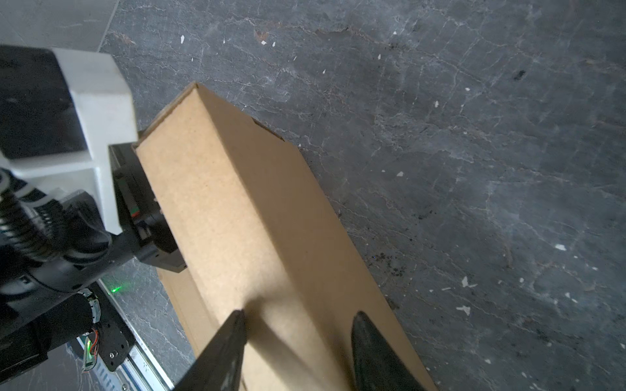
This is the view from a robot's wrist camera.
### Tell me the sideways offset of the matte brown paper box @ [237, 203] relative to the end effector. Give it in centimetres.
Left 2.4 centimetres

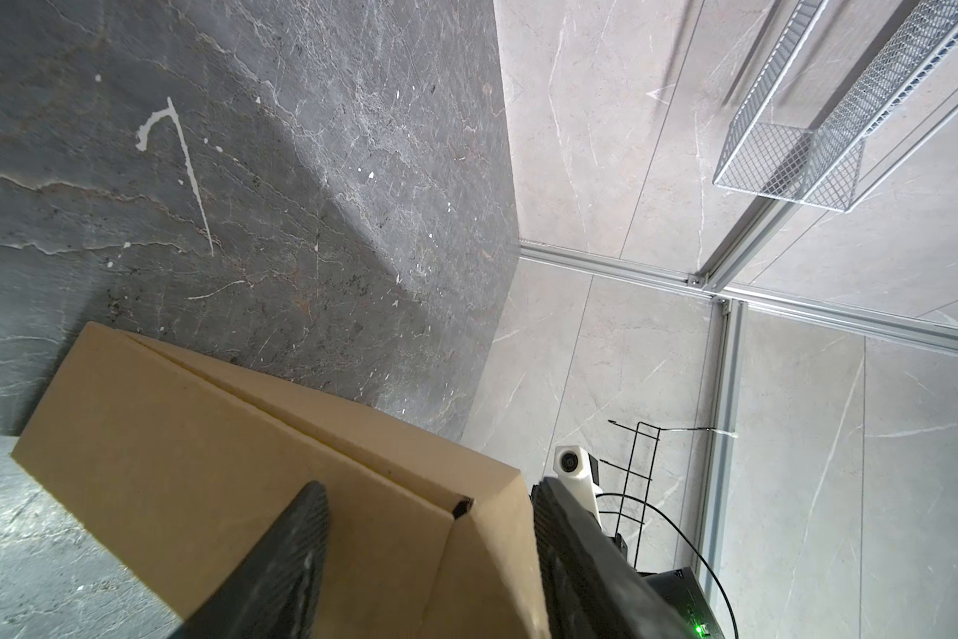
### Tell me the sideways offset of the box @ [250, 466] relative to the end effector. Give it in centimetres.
Left 5.2 centimetres

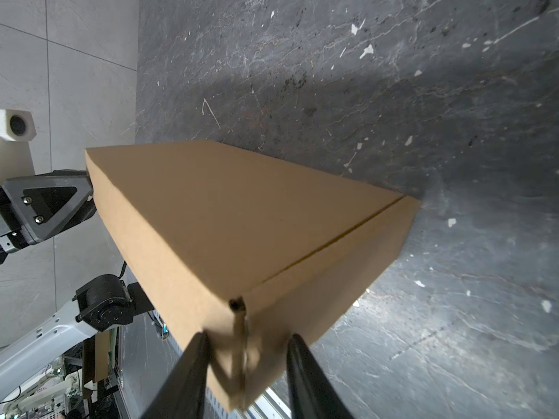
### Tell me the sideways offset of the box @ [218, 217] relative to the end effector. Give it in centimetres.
Left 1.5 centimetres

